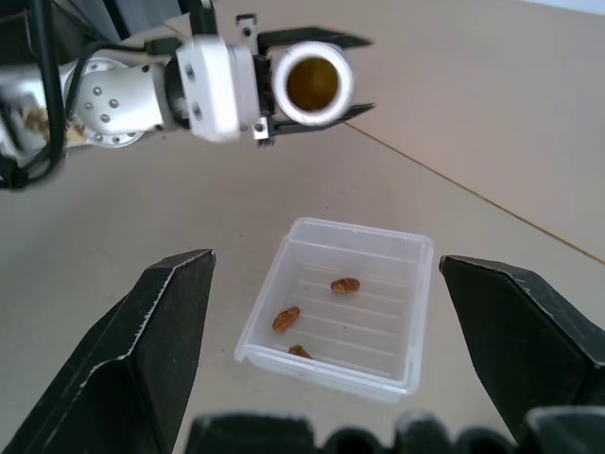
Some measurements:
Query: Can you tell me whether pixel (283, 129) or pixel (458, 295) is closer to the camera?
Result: pixel (458, 295)
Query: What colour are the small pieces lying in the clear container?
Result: Reddish brown
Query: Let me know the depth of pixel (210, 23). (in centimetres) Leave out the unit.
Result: 21.3
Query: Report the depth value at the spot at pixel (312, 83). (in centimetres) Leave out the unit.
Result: 21.3
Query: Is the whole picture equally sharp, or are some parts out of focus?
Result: Some parts are blurry, especially at the bottom edge
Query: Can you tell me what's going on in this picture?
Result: Dark gripper jaws frame a clear plastic container holding a few small brown pieces on a pale surface, while another robot arm above holds a white, round-ended object with a brownish interior.
